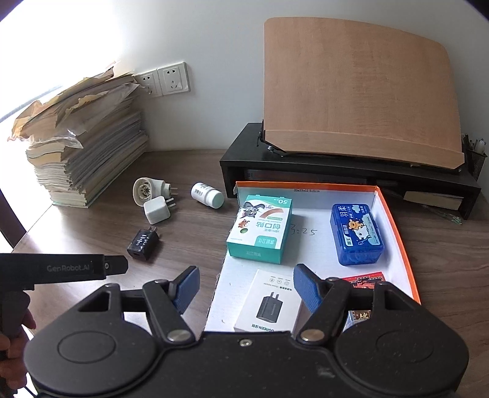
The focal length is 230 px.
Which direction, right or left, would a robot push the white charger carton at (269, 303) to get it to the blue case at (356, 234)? Right
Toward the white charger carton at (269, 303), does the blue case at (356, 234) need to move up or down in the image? Down
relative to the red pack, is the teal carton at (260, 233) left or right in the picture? Left
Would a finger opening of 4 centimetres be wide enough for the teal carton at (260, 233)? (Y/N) N
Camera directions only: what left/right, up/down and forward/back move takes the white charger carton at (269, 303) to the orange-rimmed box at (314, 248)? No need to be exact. Right: 7 centimetres, up: 4 centimetres and forward: 8 centimetres
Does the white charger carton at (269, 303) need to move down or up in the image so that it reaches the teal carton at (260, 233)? Up
